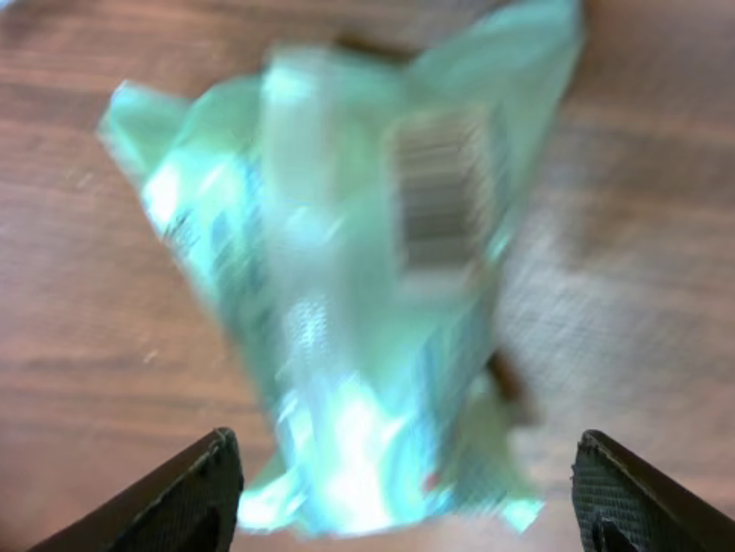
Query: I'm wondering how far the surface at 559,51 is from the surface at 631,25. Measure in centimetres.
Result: approximately 1.4 centimetres
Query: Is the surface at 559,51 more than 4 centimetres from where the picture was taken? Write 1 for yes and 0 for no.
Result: 1
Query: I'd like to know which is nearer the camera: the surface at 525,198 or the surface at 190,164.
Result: the surface at 190,164
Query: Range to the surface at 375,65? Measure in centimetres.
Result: approximately 10.3 centimetres
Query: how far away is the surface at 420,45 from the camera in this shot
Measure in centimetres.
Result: approximately 9.8 centimetres
